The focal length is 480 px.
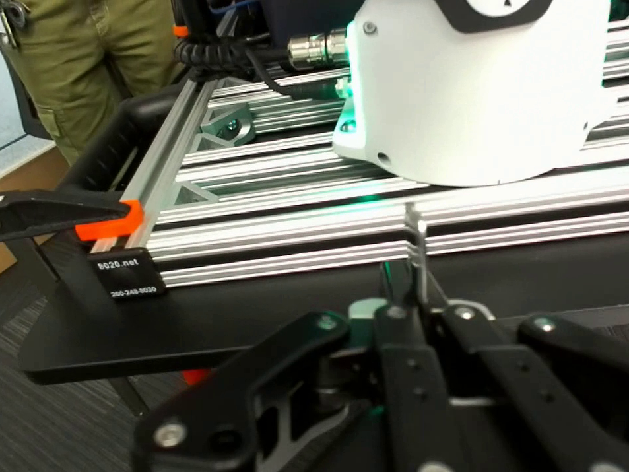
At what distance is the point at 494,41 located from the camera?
0.786 feet

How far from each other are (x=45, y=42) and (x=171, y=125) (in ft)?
2.544

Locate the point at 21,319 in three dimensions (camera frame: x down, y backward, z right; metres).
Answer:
(0.303, -1.741, -1.057)

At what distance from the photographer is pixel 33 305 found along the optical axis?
179.3 centimetres

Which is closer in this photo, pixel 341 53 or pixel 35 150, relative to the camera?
pixel 341 53

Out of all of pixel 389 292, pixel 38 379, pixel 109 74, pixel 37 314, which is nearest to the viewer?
pixel 389 292

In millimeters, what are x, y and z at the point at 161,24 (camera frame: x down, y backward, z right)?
(-481, -1103, -348)

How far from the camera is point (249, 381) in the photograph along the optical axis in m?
0.098

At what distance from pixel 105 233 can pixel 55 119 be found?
97.4 centimetres

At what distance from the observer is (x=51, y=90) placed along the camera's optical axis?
107.3 cm

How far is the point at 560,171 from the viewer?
284 mm

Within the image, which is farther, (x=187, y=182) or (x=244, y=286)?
(x=187, y=182)

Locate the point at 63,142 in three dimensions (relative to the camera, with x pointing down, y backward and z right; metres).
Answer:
(-0.226, -1.173, -0.608)

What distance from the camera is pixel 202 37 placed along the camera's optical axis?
422 millimetres

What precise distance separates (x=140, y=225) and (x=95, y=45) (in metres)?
0.935

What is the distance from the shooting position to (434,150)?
0.280m

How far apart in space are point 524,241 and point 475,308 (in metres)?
0.180

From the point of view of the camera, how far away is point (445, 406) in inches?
3.37

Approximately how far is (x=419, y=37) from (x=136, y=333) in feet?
0.766

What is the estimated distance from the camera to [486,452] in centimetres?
8.3

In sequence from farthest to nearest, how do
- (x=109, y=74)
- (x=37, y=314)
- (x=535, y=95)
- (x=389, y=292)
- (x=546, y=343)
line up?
(x=37, y=314)
(x=109, y=74)
(x=535, y=95)
(x=389, y=292)
(x=546, y=343)

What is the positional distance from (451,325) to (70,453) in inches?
56.79

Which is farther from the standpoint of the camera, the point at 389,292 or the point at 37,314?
the point at 37,314
